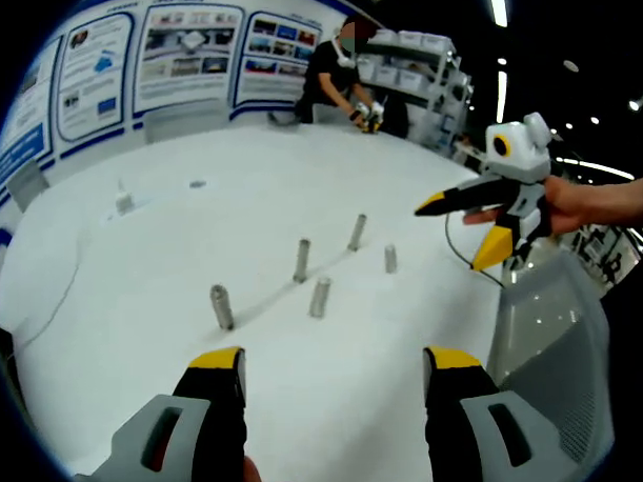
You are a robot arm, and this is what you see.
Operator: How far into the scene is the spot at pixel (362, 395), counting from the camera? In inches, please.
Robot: 6.6 inches.
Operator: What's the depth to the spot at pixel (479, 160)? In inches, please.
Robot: 167.5 inches.
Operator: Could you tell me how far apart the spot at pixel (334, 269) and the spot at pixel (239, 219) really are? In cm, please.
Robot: 17.7 centimetres.
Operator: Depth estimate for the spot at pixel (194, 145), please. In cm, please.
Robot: 66.2 centimetres.
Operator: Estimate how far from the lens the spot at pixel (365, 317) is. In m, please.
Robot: 0.241 metres.
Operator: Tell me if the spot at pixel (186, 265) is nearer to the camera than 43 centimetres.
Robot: Yes.
